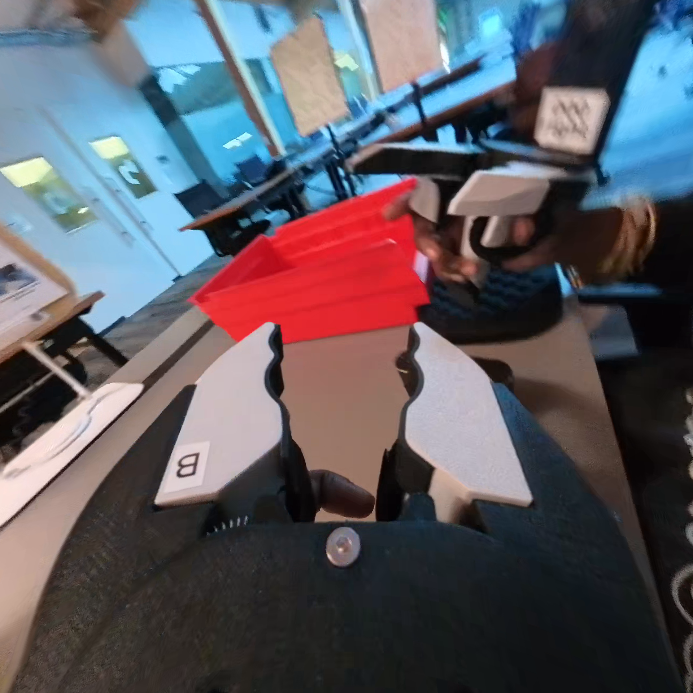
How far back from the lens is the spot at pixel column 125, row 319?

approx. 4.18 meters

Say the depth of the spot at pixel column 588, row 289.

approx. 0.30 meters

How much is the distance from the spot at pixel column 533, row 302 to the spot at pixel column 588, row 289?

approx. 0.11 meters

